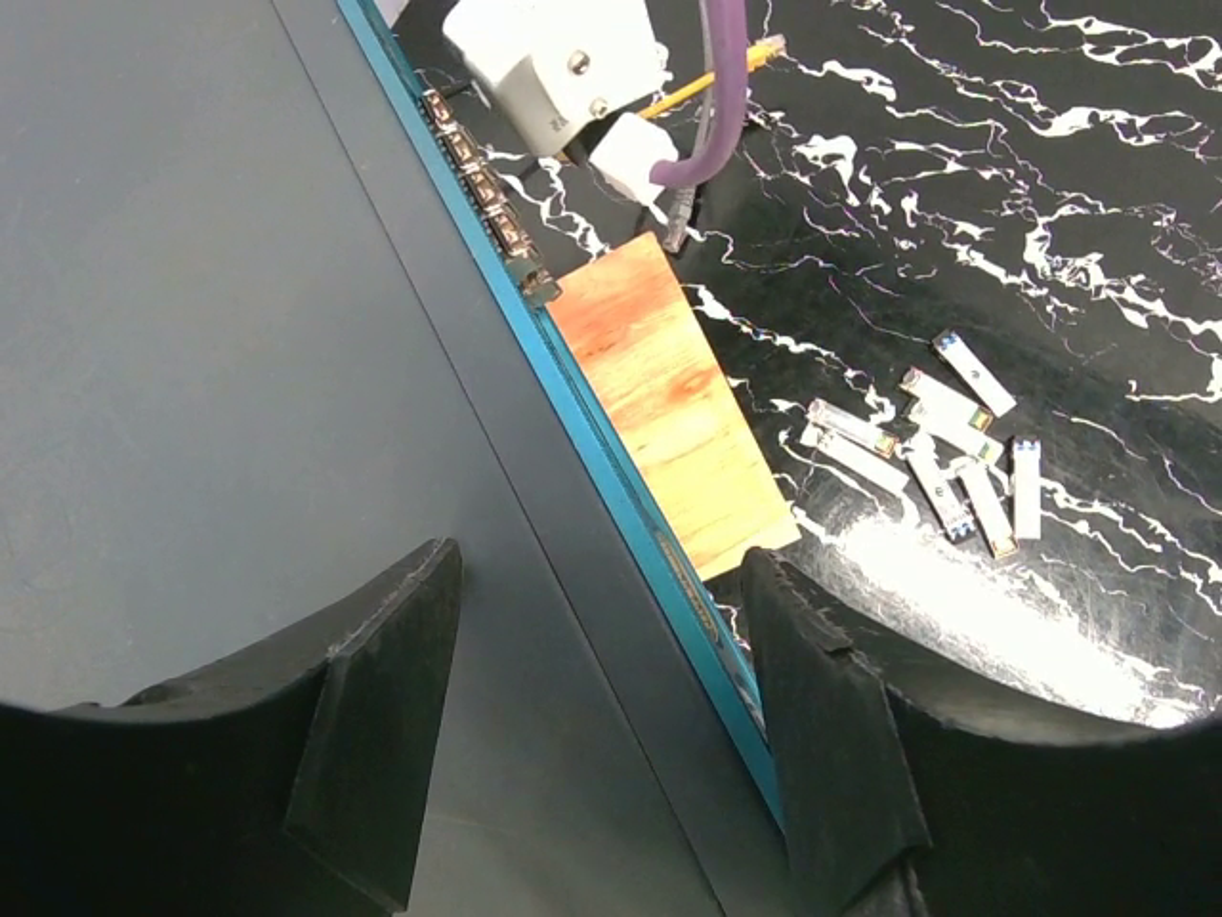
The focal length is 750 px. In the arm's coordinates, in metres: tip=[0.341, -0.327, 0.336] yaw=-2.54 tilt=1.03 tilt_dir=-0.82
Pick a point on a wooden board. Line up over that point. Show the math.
Wooden board: at (625, 319)
Going straight down, the gripper lands at: (604, 561)
Error right in the picture ≈ -0.066 m (measured parallel to the ground, though from here the point appears right of the landing spot)
Error up in the picture ≈ 0.164 m
Picture right, in the arm's axes = (cos(yaw), sin(yaw)) = (cos(-2.54), sin(-2.54)) = (-0.824, -0.566)
Picture up, in the arm's axes = (-sin(yaw), cos(yaw)) = (0.566, -0.824)
Move = error right * picture right + error up * picture up = -0.066 * (-0.824, -0.566) + 0.164 * (0.566, -0.824) = (0.147, -0.098) m
New position = tip + move = (0.341, -0.327) + (0.147, -0.098) = (0.488, -0.425) m
Length of the move = sqrt(0.147^2 + (-0.098)^2) = 0.177 m
Already lined up (within 0.02 m)? 0.177 >= 0.02, so no
